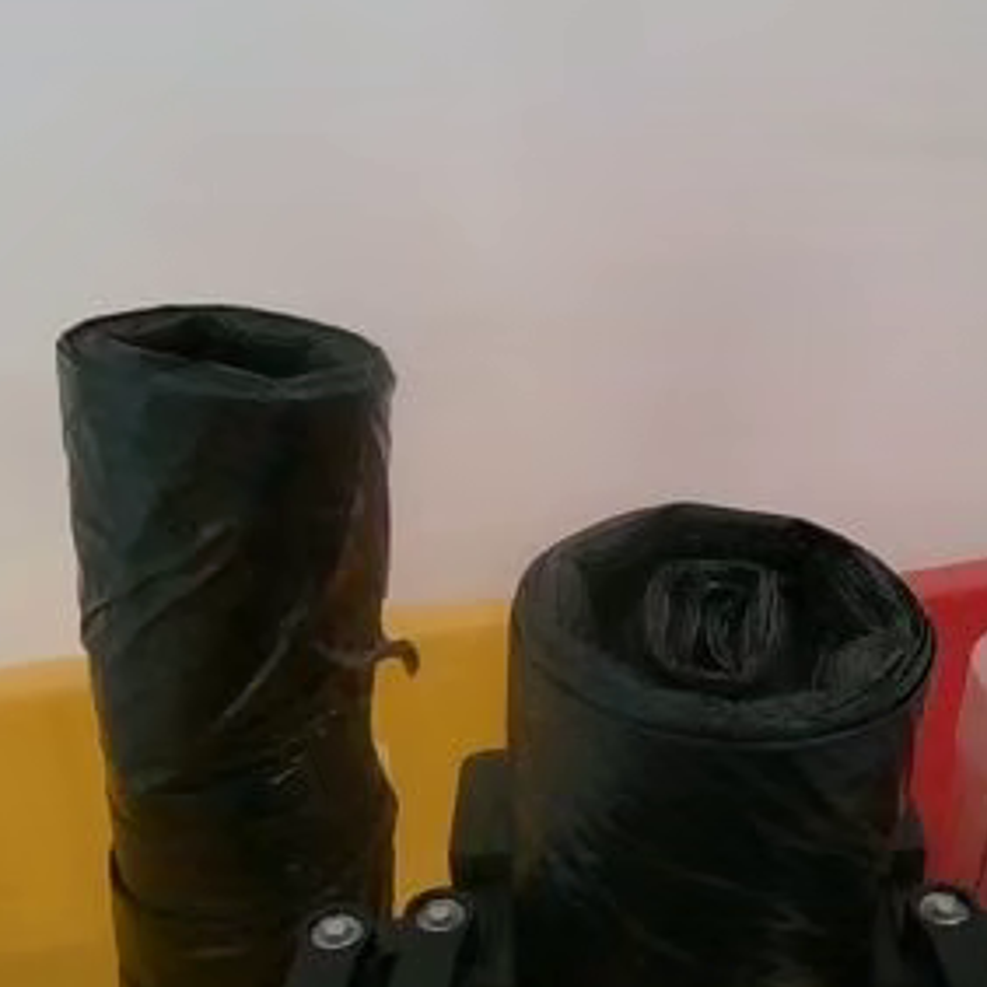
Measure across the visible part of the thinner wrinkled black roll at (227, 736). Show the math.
Real span ≈ 4.7 cm
Edges: (102, 748), (371, 724)
Span in the image = √((371 − 102)² + (748 − 724)²) = 270 px
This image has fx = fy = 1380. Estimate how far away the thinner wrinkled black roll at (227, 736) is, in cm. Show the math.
Depth = focal length × real span ÷ span in the image = 1380 × 4.7 ÷ 270 = 24.0 cm
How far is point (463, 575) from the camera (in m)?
0.40
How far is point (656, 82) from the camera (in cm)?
36.4
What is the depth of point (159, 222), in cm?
32.6
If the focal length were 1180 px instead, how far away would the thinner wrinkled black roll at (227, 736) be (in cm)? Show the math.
Depth = focal length × real span ÷ span in the image = 1180 × 4.7 ÷ 270 = 20.5 cm
